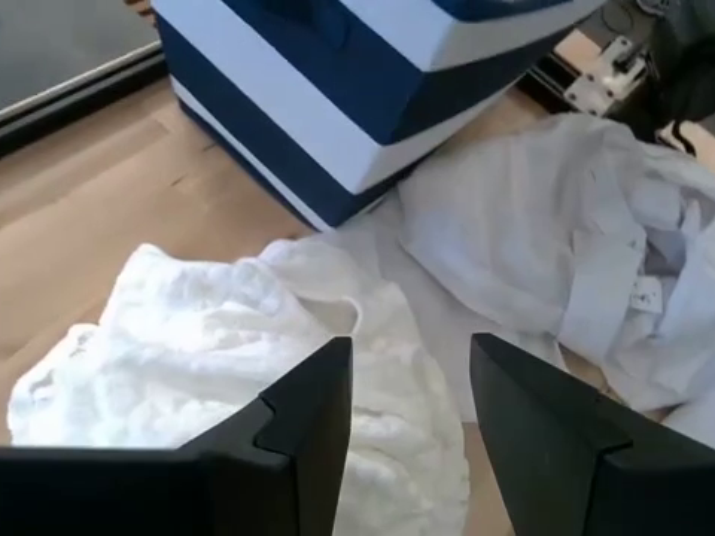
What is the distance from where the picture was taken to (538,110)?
1.906ft

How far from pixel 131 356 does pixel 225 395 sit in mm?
55

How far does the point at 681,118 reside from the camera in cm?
49.2

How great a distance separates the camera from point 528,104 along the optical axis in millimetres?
582

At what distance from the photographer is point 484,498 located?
0.358 meters

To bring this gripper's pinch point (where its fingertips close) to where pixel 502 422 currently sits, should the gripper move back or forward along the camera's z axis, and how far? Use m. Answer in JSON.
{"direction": "back", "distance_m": 0.024}

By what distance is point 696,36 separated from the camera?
1.413 ft

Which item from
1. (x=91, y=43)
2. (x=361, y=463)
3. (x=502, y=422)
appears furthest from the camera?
(x=91, y=43)

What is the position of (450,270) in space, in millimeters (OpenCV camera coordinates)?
(78, 2, 402)

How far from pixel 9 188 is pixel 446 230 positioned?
1.141 feet

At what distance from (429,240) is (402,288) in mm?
47

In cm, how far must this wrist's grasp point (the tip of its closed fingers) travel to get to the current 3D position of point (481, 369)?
1.9

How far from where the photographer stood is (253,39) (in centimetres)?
29.7

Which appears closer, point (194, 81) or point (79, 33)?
point (194, 81)

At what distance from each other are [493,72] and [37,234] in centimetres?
34.7

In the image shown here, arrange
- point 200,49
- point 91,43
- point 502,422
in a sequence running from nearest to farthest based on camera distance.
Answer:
point 502,422 → point 200,49 → point 91,43

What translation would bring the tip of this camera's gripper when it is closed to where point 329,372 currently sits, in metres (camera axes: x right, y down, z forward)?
(-0.016, -0.002, -0.027)

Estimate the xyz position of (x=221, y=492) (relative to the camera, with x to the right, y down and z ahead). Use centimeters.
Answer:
(-1.0, 1.7, 3.7)

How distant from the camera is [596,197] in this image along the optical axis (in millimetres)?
447

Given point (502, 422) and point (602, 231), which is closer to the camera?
point (502, 422)

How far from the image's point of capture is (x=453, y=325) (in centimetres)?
41.8

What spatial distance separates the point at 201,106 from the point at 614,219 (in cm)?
38.5

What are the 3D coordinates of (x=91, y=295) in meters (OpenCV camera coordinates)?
(-0.196, 0.020, 0.355)

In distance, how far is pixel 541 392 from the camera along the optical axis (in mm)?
74

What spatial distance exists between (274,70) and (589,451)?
299mm

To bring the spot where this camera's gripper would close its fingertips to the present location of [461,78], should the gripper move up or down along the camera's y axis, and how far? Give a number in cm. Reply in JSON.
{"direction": "up", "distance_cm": 12.4}

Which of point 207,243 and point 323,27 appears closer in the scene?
point 323,27
